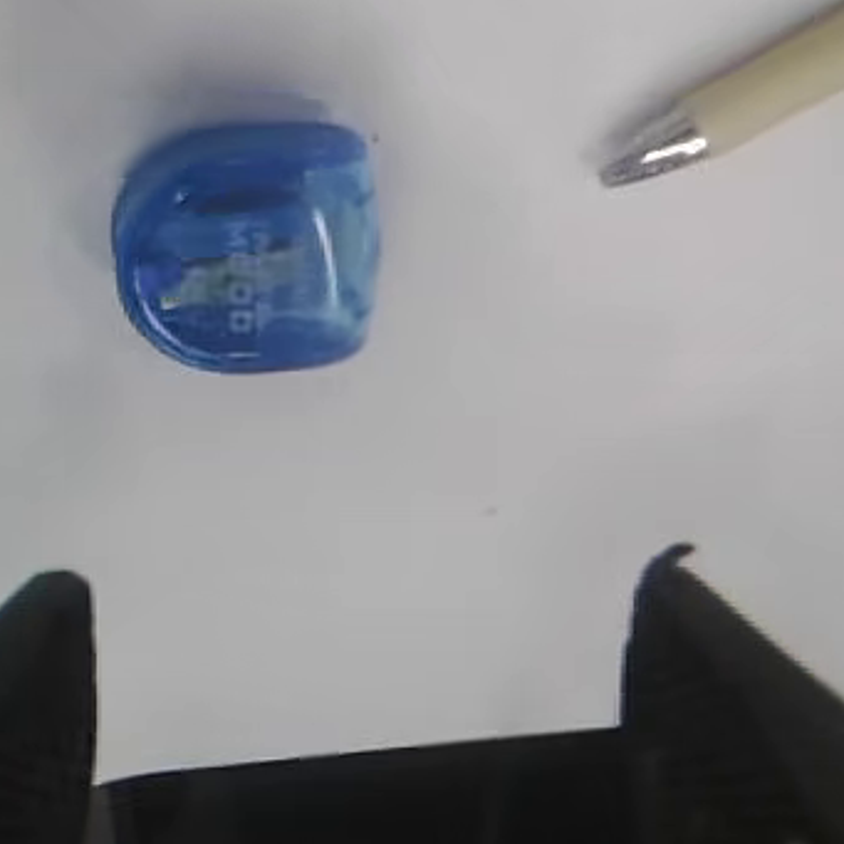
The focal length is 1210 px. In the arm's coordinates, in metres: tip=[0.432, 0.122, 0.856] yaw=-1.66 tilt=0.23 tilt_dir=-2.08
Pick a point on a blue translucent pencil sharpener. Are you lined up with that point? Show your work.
Blue translucent pencil sharpener: at (243, 221)
Going straight down, the gripper lands at: (263, 352)
Gap right in the image: about -0.002 m
Gap up in the image: about 0.021 m
Image right, in the arm's axes = (cos(yaw), sin(yaw)) = (cos(-1.66), sin(-1.66)) = (-0.089, -0.996)
Image up, in the arm's axes = (-sin(yaw), cos(yaw)) = (0.996, -0.089)
Move = gap right * image right + gap up * image up = -0.002 * (-0.089, -0.996) + 0.021 * (0.996, -0.089) = (0.021, 0.000) m
New position = tip + move = (0.432, 0.122) + (0.021, 0.000) = (0.453, 0.122) m
Length of the move = sqrt(0.021^2 + 0.000^2) = 0.021 m
Lined up (within 0.02 m)? 0.021 >= 0.02, so no
